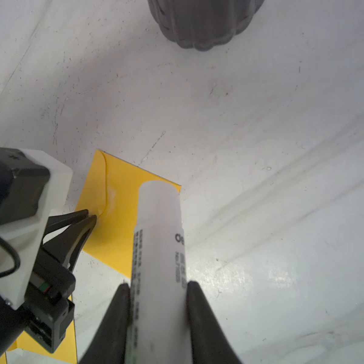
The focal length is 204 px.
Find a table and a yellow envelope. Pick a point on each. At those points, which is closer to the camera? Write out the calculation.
Table: pixel (278, 158), depth ≈ 18.9 cm
Yellow envelope: pixel (115, 239), depth ≈ 24.8 cm
Comparison: 18.9 < 24.8
Answer: table
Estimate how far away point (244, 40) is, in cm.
19.1
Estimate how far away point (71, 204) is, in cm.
26.5
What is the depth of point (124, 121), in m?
0.235
